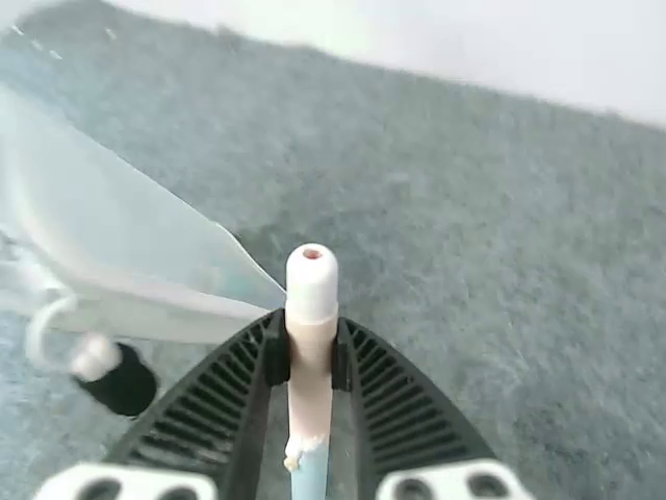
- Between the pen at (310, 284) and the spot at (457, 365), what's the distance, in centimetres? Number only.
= 20.2
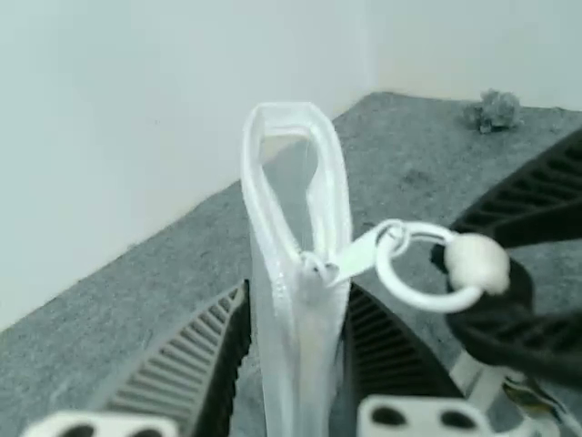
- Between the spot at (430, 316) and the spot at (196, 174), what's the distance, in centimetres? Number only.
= 34.3
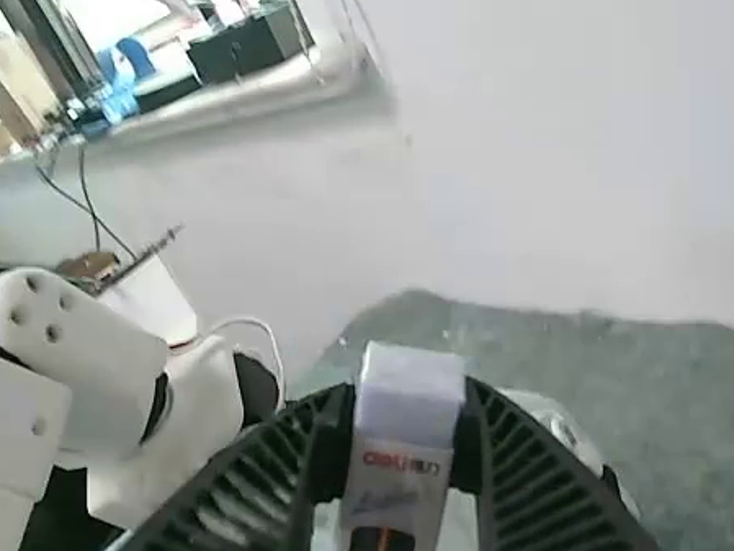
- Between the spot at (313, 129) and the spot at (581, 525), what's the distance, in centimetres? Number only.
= 64.3
